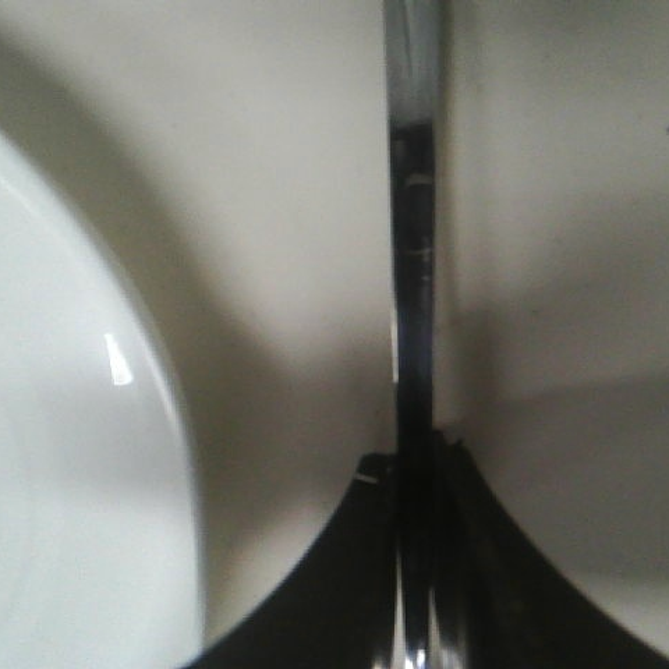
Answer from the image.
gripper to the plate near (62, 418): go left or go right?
Left.

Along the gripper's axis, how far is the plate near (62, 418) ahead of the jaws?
Around 1.1 cm.

